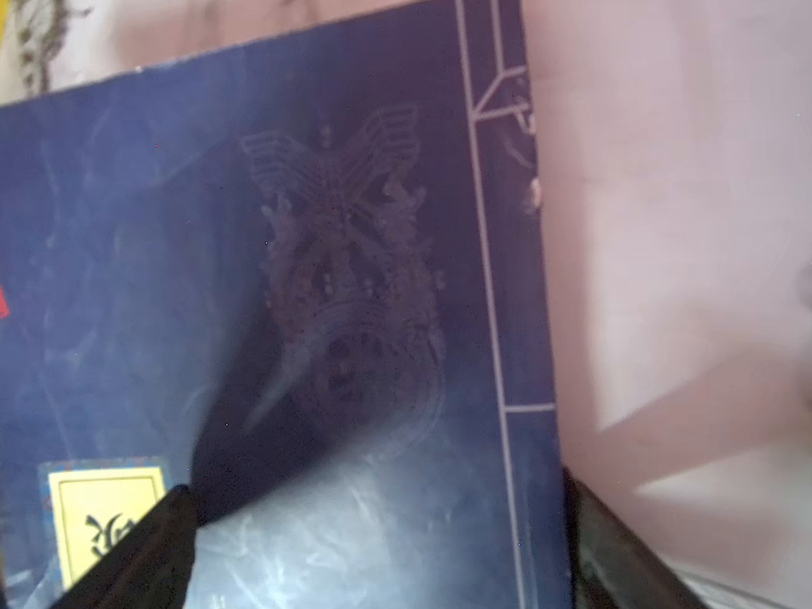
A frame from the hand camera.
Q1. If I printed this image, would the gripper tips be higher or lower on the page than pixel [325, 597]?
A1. In the image, the gripper tips appear higher than pixel [325, 597].

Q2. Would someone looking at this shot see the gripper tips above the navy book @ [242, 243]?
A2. No.

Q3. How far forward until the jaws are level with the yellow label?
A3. Around 0.6 centimeters forward.

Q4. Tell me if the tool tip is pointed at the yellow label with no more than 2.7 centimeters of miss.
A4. no

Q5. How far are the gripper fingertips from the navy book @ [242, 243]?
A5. The fingertips are 6.1 centimeters from the navy book @ [242, 243].

